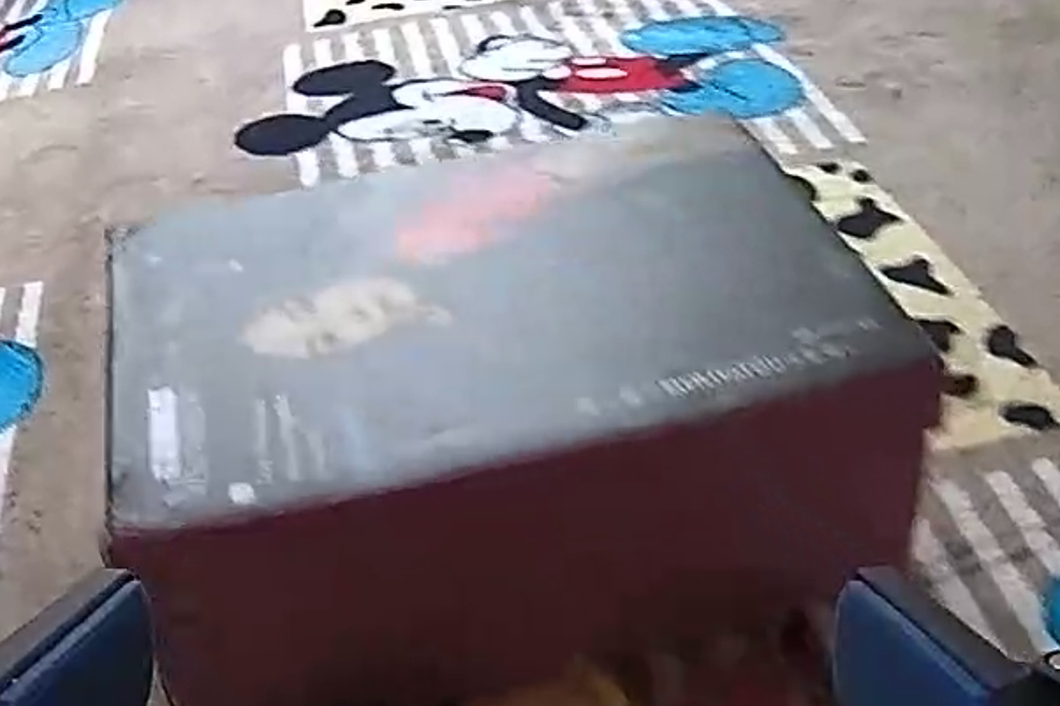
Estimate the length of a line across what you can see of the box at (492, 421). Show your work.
Actual size ≈ 27.4 cm
Edges: (109, 493), (926, 341)
Size in pixels = √((926 − 109)² + (493 − 341)²) = 831 px
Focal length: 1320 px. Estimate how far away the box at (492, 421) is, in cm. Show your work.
Depth = focal length × actual size ÷ size in pixels = 1320 × 27.4 ÷ 831 = 43.5 cm
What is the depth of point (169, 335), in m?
0.476
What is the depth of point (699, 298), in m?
0.465
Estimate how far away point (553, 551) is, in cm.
42.2
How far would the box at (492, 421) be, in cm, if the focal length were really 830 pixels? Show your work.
Depth = focal length × actual size ÷ size in pixels = 830 × 27.4 ÷ 831 = 27.4 cm
